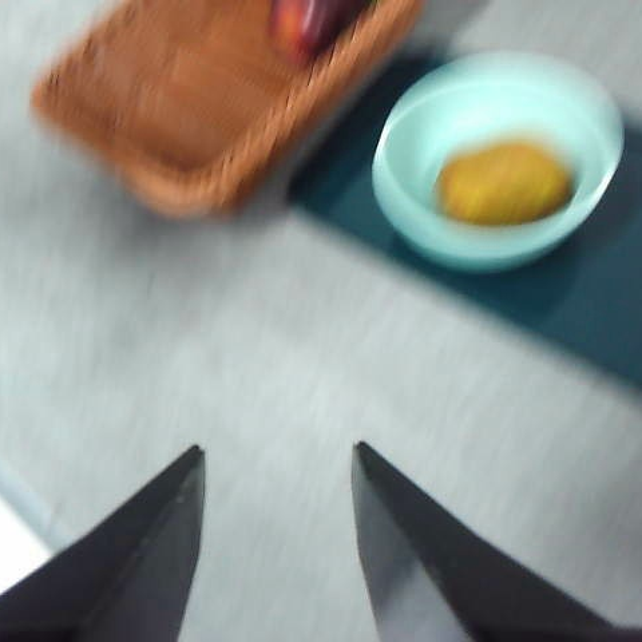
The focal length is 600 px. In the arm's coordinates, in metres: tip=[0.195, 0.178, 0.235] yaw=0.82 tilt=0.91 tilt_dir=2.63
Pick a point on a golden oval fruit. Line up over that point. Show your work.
Golden oval fruit: pixel (502, 185)
Spot straight below the gripper: (394, 575)
Gap right in the image: about 0.078 m
Gap up in the image: about 0.185 m
Image right, in the arm's axes = (cos(yaw), sin(yaw)) = (cos(0.82), sin(0.82)) = (0.682, 0.731)
Image up, in the arm's axes = (-sin(yaw), cos(yaw)) = (-0.731, 0.682)
Move = gap right * image right + gap up * image up = 0.078 * (0.682, 0.731) + 0.185 * (-0.731, 0.682) = (-0.082, 0.183) m
New position = tip + move = (0.195, 0.178) + (-0.082, 0.183) = (0.113, 0.361) m
Length of the move = sqrt((-0.082)^2 + 0.183^2) = 0.201 m
Lined up before moving (within 0.02 m)? 0.201 >= 0.02, so no
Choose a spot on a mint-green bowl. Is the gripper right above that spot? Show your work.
Mint-green bowl: pixel (413, 146)
Spot straight below the gripper: (394, 575)
Gap right in the image: about 0.036 m
Gap up in the image: about 0.229 m
Image right, in the arm's axes = (cos(yaw), sin(yaw)) = (cos(0.82), sin(0.82)) = (0.682, 0.731)
Image up, in the arm's axes = (-sin(yaw), cos(yaw)) = (-0.731, 0.682)
Move = gap right * image right + gap up * image up = 0.036 * (0.682, 0.731) + 0.229 * (-0.731, 0.682) = (-0.143, 0.182) m
New position = tip + move = (0.195, 0.178) + (-0.143, 0.182) = (0.052, 0.360) m
Length of the move = sqrt((-0.143)^2 + 0.182^2) = 0.231 m
Lined up (within 0.02 m)? 0.231 >= 0.02, so no
